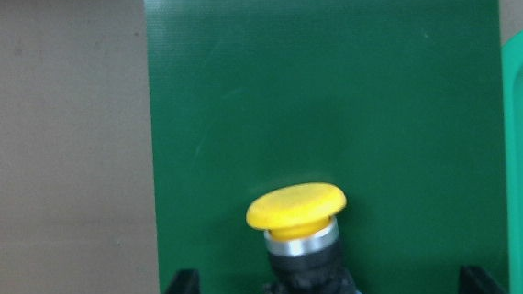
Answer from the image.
**Length of the yellow-capped button at [294, 211] (longest side)? A rough figure will do.**
4 cm

**camera to the yellow-capped button at [294, 211] distance pls
A rough figure will do.**
15 cm

